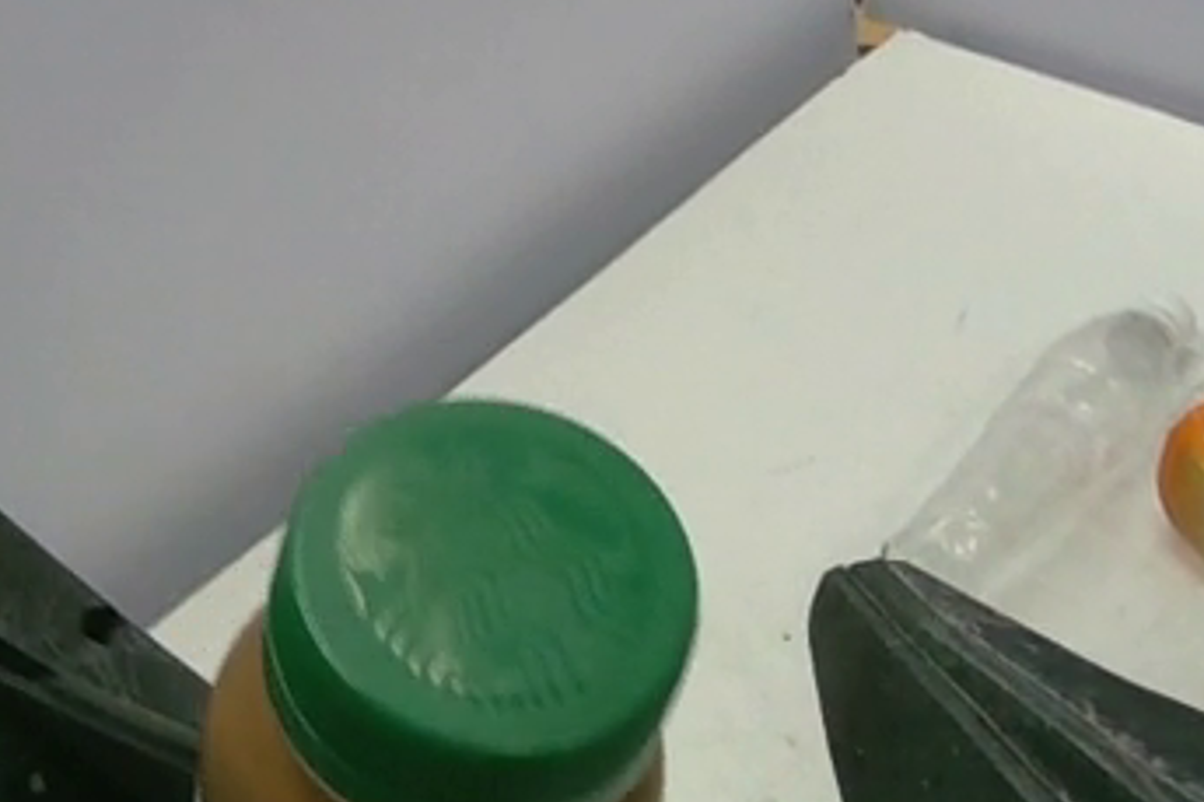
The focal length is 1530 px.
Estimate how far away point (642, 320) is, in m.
0.85
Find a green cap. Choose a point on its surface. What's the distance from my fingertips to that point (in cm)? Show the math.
Where the fingertips would meet: pixel (388, 584), depth ~ 14.9 cm
Green cap: pixel (488, 572), depth ~ 13.8 cm
Forward = object depth - fingertip depth = 13.8 - 14.9 = -1.1 cm
Right of the fingertips ~ 0.9 cm
Down from the fingertips ~ -0.2 cm
Distance = sqrt(forward**2 + right**2 + down**2) = sqrt((-1.1)**2 + 0.9**2 + (-0.2)**2) = 1.4 cm
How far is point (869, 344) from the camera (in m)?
0.78
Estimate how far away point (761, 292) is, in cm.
83.5
